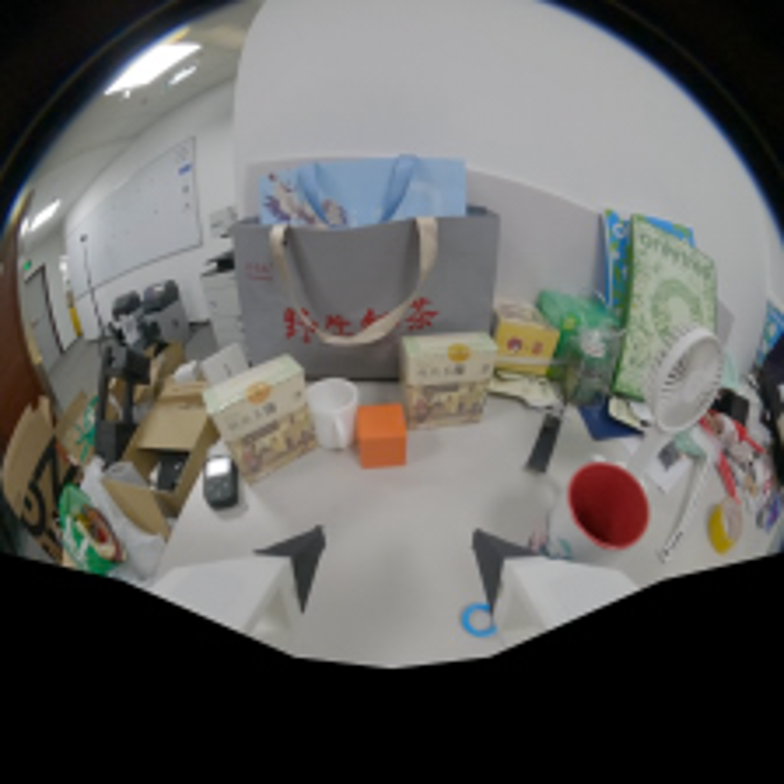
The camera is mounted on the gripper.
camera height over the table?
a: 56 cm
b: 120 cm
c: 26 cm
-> c
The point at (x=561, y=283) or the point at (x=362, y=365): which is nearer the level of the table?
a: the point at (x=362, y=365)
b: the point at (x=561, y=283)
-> a
